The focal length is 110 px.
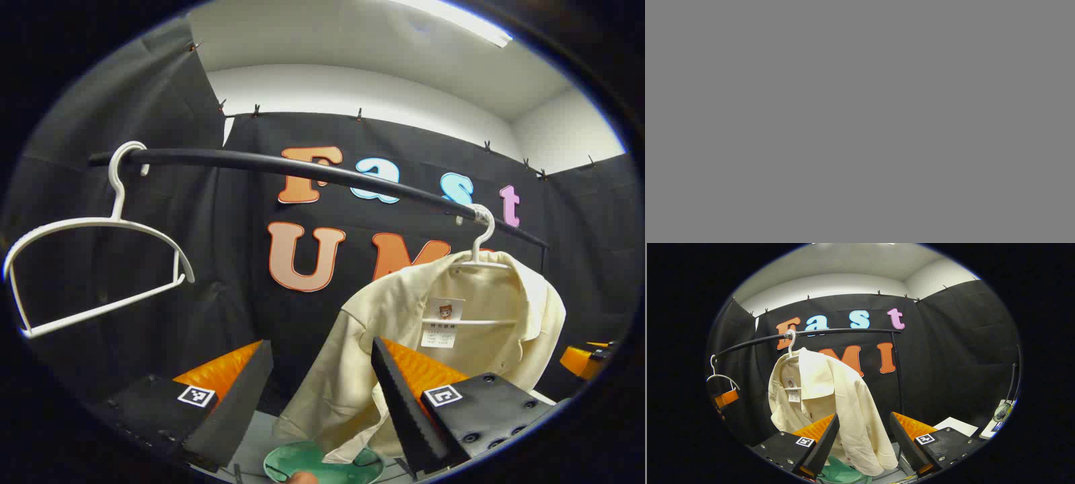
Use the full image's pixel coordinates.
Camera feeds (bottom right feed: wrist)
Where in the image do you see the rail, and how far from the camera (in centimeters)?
(834, 331), 34.7 centimeters

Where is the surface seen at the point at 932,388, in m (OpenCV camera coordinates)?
(0.897, 0.319, 1.121)

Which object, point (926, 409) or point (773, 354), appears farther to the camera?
point (926, 409)

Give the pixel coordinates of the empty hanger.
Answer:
[722, 377]

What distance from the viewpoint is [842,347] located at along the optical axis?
3.054 ft

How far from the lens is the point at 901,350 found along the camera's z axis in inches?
40.11

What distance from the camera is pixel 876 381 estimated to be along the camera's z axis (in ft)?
3.256

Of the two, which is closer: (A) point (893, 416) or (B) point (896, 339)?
(A) point (893, 416)

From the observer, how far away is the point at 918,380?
107.1 cm

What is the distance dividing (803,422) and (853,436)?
21.5 cm

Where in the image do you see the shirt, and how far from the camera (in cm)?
(828,403), 23.2 cm

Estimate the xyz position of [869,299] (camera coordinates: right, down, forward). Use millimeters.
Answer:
(91, -840, 979)

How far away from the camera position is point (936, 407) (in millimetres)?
1066

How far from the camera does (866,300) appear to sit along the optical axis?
0.975 meters

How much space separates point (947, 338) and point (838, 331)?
1148 mm

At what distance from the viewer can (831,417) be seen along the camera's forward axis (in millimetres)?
129

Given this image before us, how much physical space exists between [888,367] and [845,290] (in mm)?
1145

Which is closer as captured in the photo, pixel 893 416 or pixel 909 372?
pixel 893 416

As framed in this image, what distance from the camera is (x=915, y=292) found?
1271 mm

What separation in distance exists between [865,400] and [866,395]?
14 millimetres

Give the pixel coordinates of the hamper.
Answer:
(839, 474)
